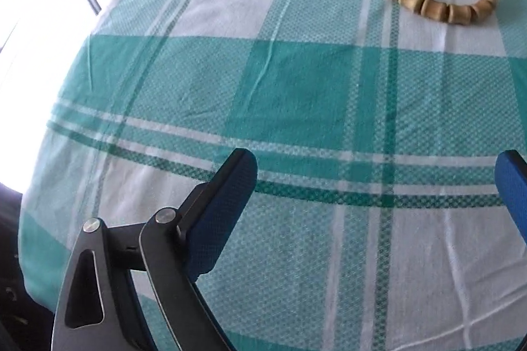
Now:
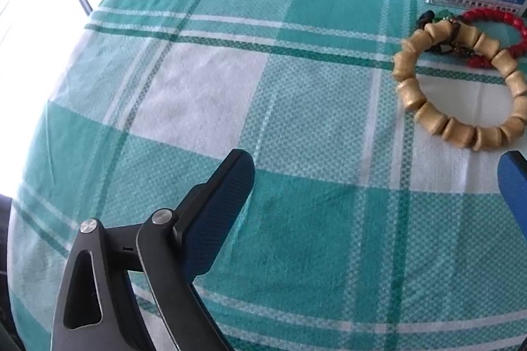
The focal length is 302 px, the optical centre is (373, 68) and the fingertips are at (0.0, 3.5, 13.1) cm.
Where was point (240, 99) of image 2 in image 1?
[263, 1]
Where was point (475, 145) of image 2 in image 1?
[449, 17]
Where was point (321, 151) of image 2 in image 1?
[326, 26]
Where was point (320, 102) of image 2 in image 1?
out of view
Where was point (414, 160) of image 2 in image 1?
[400, 29]
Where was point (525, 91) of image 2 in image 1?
out of view
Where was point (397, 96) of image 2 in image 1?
out of view
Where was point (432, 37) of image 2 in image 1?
out of view
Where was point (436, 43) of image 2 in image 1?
out of view
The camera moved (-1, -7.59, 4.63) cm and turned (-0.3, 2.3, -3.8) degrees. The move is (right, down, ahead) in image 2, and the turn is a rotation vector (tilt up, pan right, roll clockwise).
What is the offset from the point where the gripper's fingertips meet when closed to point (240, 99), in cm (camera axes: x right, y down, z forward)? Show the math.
Same point in image 1: (263, 1)
Lens distortion: too large to triangulate
Depth: about 16.4 cm
Right of the camera: about -7.8 cm
Down from the camera: about 1.8 cm
From the fingertips = (right, down, depth) - fingertips = (-7.8, 1.8, 16.4) - (0.0, 3.5, 13.1) = (-7.8, -1.7, 3.3) cm
Between the fingers? no
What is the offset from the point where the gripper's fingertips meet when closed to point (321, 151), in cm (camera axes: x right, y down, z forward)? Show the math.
Same point in image 1: (326, 26)
Lens distortion: small
Corrected for the turn = (326, 26) rotated by (0.3, -2.3, 3.8) degrees = (316, 21)
Disparity in y = 21 - 151 = -130 px
Pixels from centre = 21 - 68 = -47 px
Depth = (focal length * move down - pixels from centre * move ahead) / disparity = (302 * (-7.59) - (-47) * 4.63) / (-130) = (-2292.18 - (-217.61)) / (-130) = -2074.57 / (-130) = 16.0 cm
Right of the camera: about -2.9 cm
Down from the camera: about 4.6 cm
From the fingertips = (right, down, depth) - fingertips = (-2.9, 4.6, 16.0) - (0.0, 3.5, 13.1) = (-2.9, 1.1, 2.9) cm
Between the fingers? no
